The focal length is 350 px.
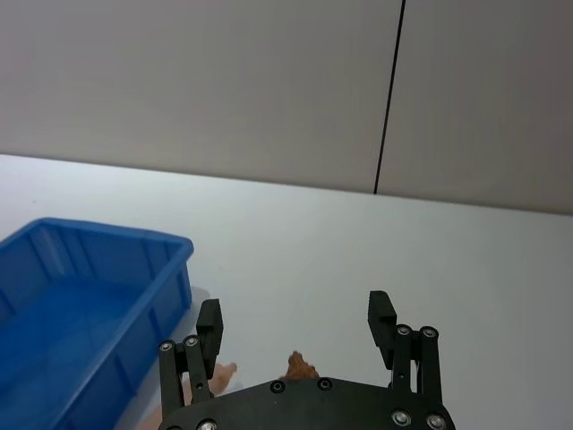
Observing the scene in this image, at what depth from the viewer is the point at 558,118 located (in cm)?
44.7

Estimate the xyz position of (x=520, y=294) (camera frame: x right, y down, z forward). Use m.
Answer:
(0.256, 0.086, 0.380)

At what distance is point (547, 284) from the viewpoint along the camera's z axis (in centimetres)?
39.1

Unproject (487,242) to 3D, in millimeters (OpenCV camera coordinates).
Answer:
(263, 35, 456)

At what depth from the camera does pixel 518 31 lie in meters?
0.410

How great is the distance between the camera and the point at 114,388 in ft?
0.847

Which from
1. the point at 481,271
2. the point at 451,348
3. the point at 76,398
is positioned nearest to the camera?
the point at 76,398

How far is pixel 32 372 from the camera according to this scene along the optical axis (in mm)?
297

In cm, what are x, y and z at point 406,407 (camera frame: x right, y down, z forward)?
(3.6, 5.7, 10.4)

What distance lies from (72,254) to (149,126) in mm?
288

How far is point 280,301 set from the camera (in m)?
0.373

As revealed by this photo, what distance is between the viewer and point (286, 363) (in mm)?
310

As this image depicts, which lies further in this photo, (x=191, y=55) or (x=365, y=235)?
(x=191, y=55)

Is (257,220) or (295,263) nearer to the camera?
(295,263)

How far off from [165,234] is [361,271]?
22.1 centimetres

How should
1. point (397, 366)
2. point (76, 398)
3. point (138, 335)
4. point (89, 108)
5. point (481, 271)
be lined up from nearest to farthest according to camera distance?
point (397, 366)
point (76, 398)
point (138, 335)
point (481, 271)
point (89, 108)

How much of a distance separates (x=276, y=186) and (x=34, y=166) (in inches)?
17.75

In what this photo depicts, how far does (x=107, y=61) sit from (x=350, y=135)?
39.2 centimetres

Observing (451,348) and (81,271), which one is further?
(81,271)

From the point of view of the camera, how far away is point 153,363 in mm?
310

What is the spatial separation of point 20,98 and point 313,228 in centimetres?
56.2

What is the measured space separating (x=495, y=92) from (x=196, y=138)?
17.31 inches

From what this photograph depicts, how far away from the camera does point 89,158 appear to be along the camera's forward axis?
0.652 metres
